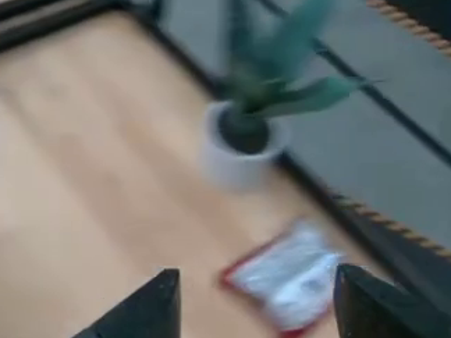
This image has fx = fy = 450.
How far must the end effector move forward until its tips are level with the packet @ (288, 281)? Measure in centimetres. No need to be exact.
35 centimetres
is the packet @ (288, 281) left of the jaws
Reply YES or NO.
NO
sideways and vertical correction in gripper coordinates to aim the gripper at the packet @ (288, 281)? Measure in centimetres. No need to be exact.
7 centimetres to the right, then 19 centimetres down
